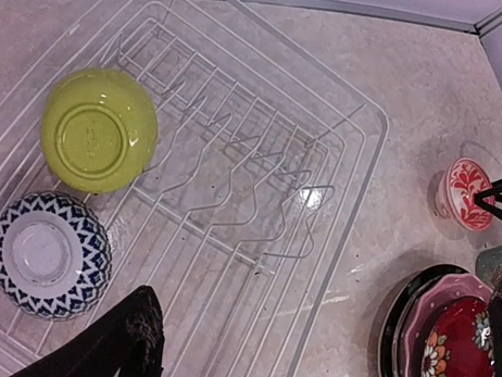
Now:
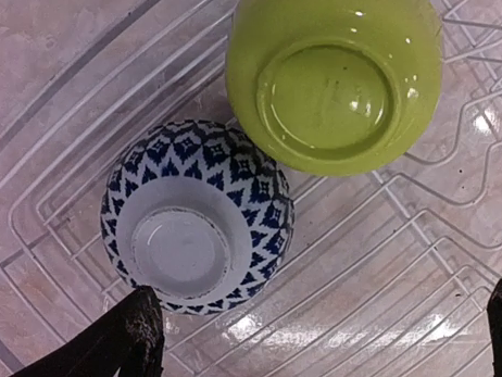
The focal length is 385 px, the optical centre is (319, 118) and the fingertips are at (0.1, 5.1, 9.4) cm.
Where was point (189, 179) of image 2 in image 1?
[36, 211]
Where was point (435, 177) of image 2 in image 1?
[196, 195]
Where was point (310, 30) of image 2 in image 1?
[73, 105]
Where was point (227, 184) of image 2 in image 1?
[57, 209]
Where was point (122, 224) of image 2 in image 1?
[5, 241]
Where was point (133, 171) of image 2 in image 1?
[5, 219]
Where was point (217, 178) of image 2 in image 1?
[51, 208]
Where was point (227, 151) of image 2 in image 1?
[53, 196]
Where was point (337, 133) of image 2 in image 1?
[100, 160]
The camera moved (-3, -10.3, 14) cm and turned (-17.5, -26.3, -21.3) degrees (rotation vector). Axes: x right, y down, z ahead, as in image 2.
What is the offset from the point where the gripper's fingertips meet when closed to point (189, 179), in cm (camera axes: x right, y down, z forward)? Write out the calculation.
Same point in image 1: (36, 211)
Lens distortion: large, but it mostly cancels out here
Corrected for the turn = (36, 211) rotated by (17.5, 26.3, 21.3) degrees = (256, 26)
Parallax in y = 26 - 179 = -153 px
Pixels from centre = 26 - 118 = -92 px
Depth = (focal length * move down - pixels from centre * move ahead) / parallax = (385 * (-10.3) - (-92) * 14) / (-153) = (-3965.5 - (-1288)) / (-153) = -2677.5 / (-153) = 17.5 cm
Right of the camera ~ -6.2 cm
Down from the camera ~ 2.9 cm
From the fingertips = (right, down, depth) - fingertips = (-6.2, 2.9, 17.5) - (0.1, 5.1, 9.4) = (-6.3, -2.2, 8.1) cm
Between the fingers? no
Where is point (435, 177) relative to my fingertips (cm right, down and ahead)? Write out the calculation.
Same point in image 1: (196, 195)
Lens distortion: small
Corrected for the turn = (196, 195) rotated by (17.5, 26.3, 21.3) degrees = (378, 61)
Parallax in y = 61 - 177 = -116 px
Pixels from centre = 61 - 118 = -57 px
Depth = (focal length * move down - pixels from centre * move ahead) / parallax = (385 * (-10.3) - (-57) * 14) / (-116) = (-3965.5 - (-798)) / (-116) = -3167.5 / (-116) = 27.3 cm
Right of the camera ~ 8.5 cm
Down from the camera ~ 4.4 cm
From the fingertips = (right, down, depth) - fingertips = (8.5, 4.4, 27.3) - (0.1, 5.1, 9.4) = (8.4, -0.7, 17.9) cm
Between the fingers? no
